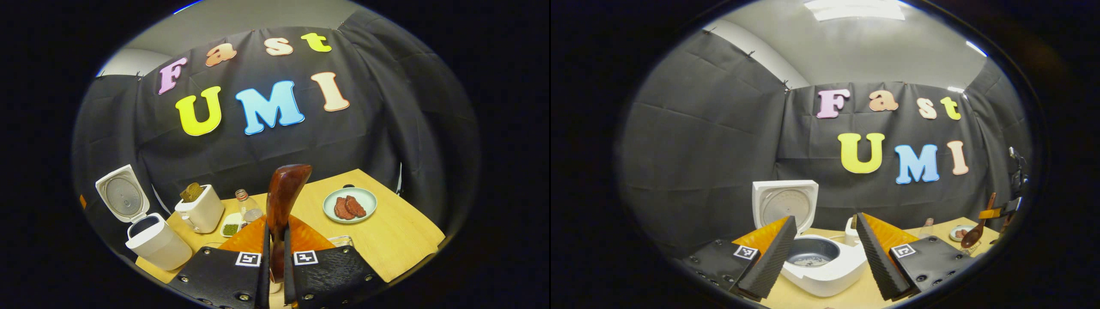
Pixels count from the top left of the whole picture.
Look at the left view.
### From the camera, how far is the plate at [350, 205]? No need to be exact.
40 cm

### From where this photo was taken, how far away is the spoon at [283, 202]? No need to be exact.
10 cm

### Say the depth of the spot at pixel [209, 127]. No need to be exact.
73 cm

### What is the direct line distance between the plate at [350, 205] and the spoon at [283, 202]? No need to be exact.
43 cm

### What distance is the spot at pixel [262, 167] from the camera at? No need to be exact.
78 cm

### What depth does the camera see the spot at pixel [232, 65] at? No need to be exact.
65 cm

